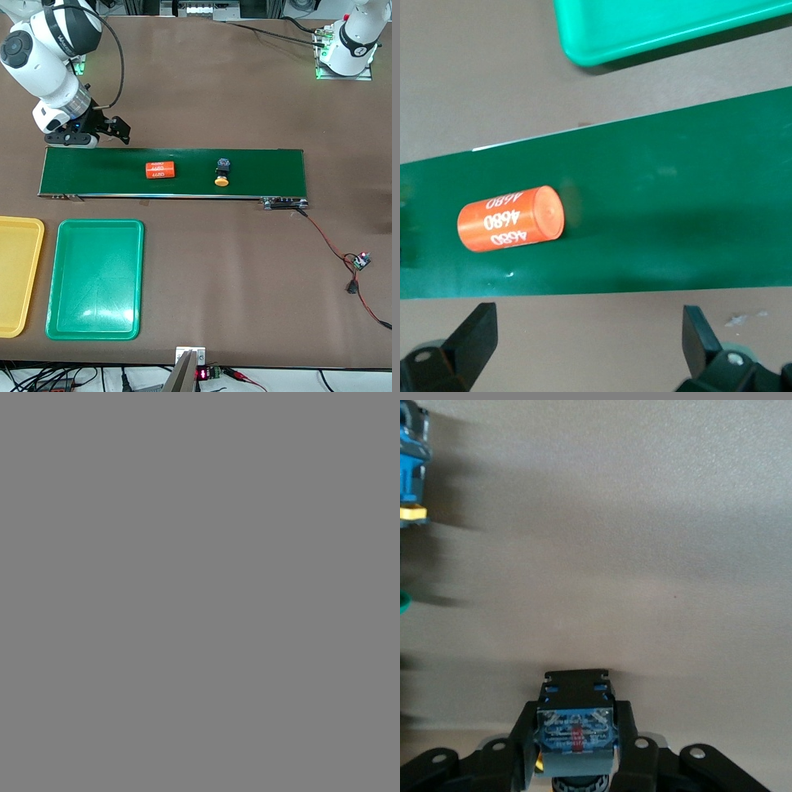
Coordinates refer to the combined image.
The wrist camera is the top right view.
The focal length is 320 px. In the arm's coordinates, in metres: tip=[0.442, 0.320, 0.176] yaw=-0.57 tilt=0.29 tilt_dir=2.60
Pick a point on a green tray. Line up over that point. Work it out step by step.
Green tray: pixel (677, 29)
Going straight down, the gripper lands at: (636, 251)
Offset right in the picture ≈ 0.028 m
Offset up in the picture ≈ 0.197 m
Picture right, in the arm's axes = (cos(yaw), sin(yaw)) = (cos(-0.57), sin(-0.57)) = (0.842, -0.540)
Picture up, in the arm's axes = (-sin(yaw), cos(yaw)) = (0.540, 0.842)
Move = offset right × picture right + offset up × picture up = 0.028 × (0.842, -0.540) + 0.197 × (0.540, 0.842) = (0.130, 0.151) m
Goal = tip + move = (0.442, 0.320) + (0.130, 0.151) = (0.572, 0.471) m
Length of the move = √(0.130² + 0.151²) = 0.199 m
Lined up already (within 0.02 m)? 0.199 ≥ 0.02, so no
